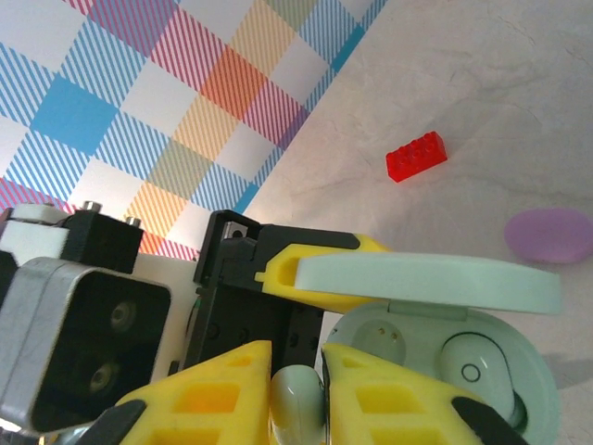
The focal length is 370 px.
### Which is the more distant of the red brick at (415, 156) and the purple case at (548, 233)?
The red brick

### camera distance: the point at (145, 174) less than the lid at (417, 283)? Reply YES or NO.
NO

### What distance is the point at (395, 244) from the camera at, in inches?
16.1in

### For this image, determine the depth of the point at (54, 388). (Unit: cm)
8.7cm

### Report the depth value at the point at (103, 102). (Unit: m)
0.537m

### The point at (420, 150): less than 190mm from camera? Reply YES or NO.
NO

